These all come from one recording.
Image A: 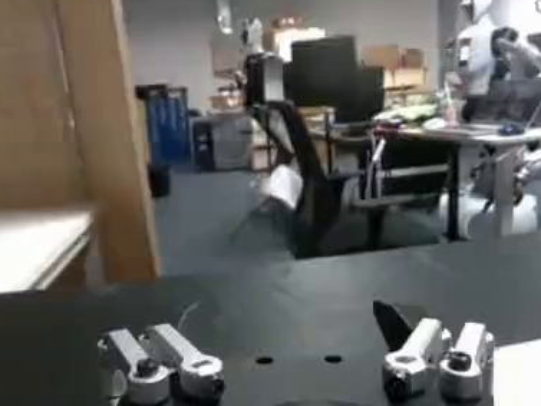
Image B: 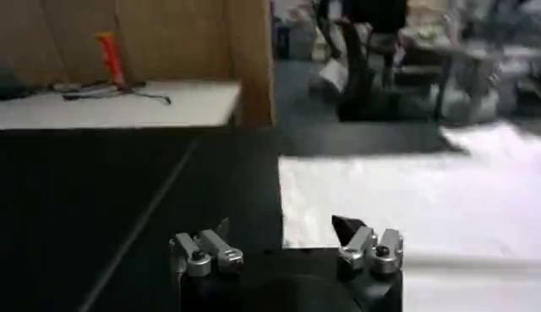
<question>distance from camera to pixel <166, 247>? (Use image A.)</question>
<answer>Pixel <166, 247> sits about 3.58 m away.</answer>
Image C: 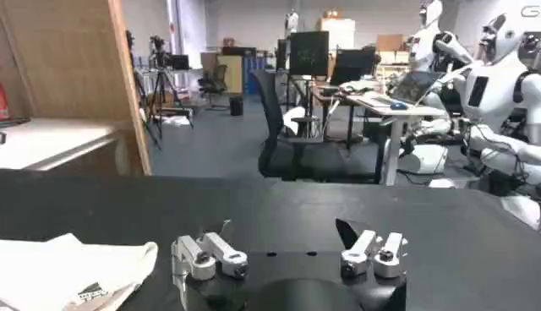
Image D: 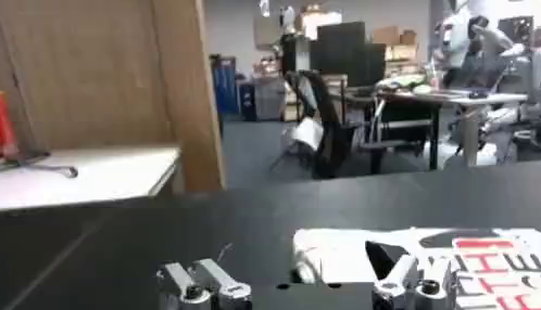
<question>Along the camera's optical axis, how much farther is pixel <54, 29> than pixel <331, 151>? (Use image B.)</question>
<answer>That's about 0.92 m.</answer>
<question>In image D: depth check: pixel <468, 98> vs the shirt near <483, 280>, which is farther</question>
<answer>Pixel <468, 98>.</answer>
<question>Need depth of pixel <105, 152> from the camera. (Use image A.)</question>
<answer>It's about 1.16 m away.</answer>
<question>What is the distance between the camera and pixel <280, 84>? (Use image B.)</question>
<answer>That's 4.60 m.</answer>
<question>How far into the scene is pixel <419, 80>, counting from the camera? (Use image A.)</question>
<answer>Depth: 7.32 m.</answer>
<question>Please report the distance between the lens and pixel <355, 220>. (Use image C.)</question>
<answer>I'd estimate 0.49 m.</answer>
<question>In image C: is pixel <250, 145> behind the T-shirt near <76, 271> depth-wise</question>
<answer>Yes.</answer>
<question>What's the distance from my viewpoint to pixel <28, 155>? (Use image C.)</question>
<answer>The depth is 0.84 m.</answer>
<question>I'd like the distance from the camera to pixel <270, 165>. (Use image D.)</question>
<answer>It's 3.96 m away.</answer>
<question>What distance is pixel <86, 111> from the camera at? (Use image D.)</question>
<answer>Pixel <86, 111> sits about 1.42 m away.</answer>
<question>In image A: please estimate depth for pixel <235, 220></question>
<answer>That's 4.17 m.</answer>
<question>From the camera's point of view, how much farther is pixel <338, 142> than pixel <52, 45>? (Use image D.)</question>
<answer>About 0.40 m.</answer>
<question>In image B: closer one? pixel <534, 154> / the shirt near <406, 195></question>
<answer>The shirt near <406, 195> sits closer.</answer>
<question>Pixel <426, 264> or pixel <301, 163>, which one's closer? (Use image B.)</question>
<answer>Pixel <426, 264> is closer to the camera.</answer>
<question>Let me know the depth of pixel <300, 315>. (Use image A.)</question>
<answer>Roughly 0.47 m.</answer>
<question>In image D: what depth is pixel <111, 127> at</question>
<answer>Close to 1.45 m.</answer>
